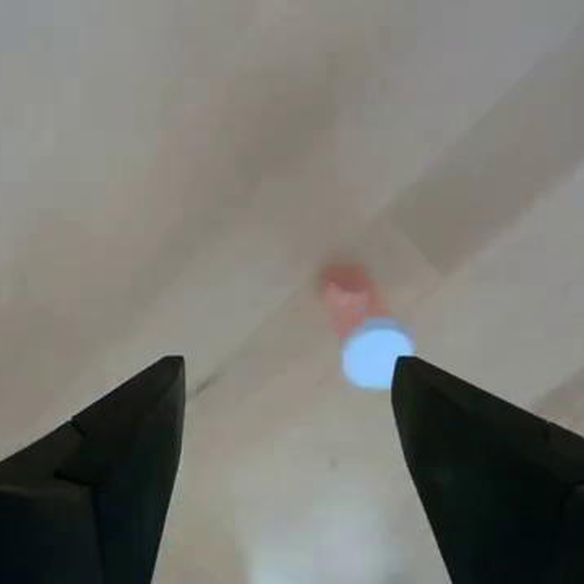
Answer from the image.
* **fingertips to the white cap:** 8.5 centimeters.
